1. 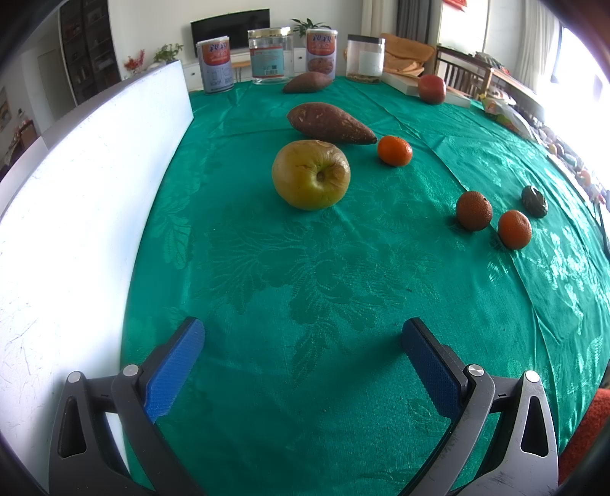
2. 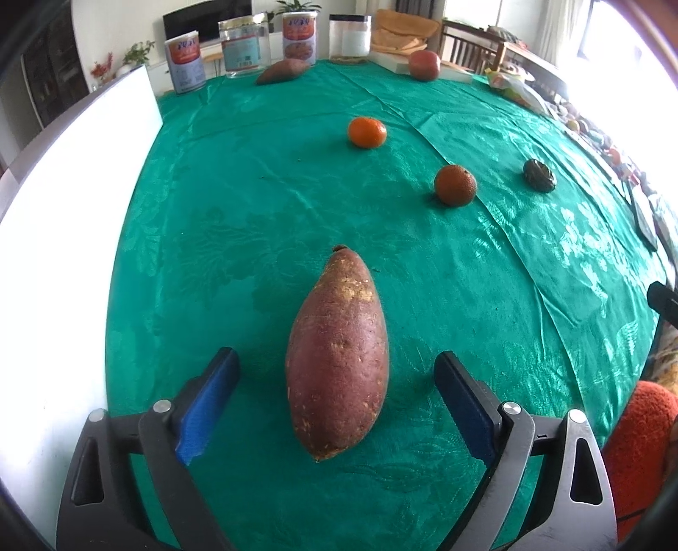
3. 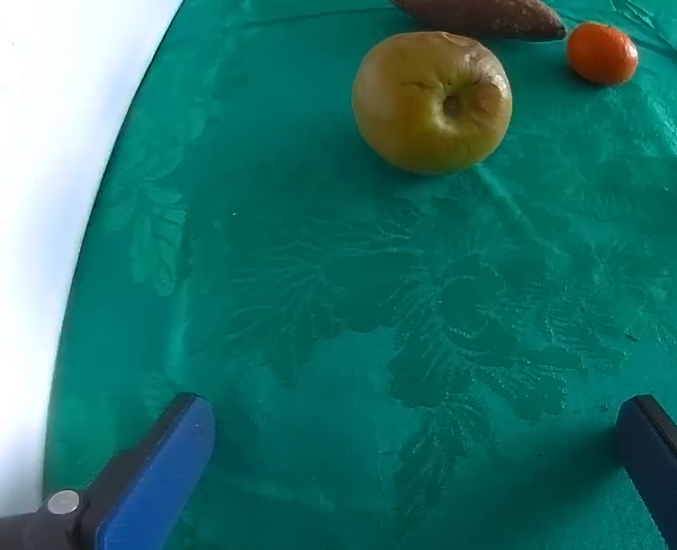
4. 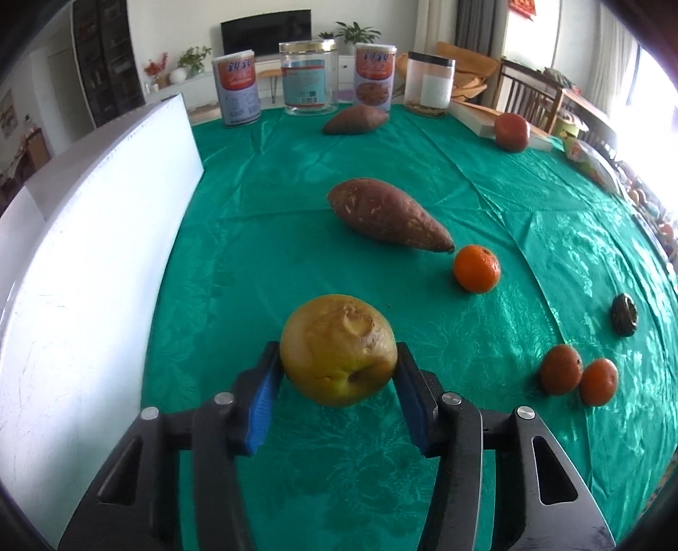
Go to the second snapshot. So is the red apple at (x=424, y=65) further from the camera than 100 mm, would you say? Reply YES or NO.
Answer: YES
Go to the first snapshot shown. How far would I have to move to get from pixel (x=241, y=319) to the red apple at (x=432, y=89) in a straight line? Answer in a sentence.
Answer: The direct distance between pixel (x=241, y=319) and the red apple at (x=432, y=89) works out to 491 mm.
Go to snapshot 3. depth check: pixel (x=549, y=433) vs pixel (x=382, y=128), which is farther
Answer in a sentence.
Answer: Comparing how far pixel (x=549, y=433) and pixel (x=382, y=128) are from the camera, the farther is pixel (x=382, y=128).
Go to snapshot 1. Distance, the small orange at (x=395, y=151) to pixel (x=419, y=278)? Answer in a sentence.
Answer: Between the small orange at (x=395, y=151) and pixel (x=419, y=278), the distance is 118 mm.
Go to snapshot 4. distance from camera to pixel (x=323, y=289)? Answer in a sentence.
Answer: The range from the camera to pixel (x=323, y=289) is 162 mm.
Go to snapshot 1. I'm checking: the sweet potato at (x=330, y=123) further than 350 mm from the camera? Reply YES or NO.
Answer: NO
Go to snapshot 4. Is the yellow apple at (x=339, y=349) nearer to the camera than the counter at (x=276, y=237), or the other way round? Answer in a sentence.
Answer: Between the counter at (x=276, y=237) and the yellow apple at (x=339, y=349), the one more in the foreground is the yellow apple.
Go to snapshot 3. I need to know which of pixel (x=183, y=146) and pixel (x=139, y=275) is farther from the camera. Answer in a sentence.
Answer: When pixel (x=183, y=146) and pixel (x=139, y=275) are compared by camera distance, the farther is pixel (x=183, y=146).
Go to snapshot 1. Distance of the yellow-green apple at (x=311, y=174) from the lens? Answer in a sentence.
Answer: Measured from the camera, the yellow-green apple at (x=311, y=174) is 132 mm away.
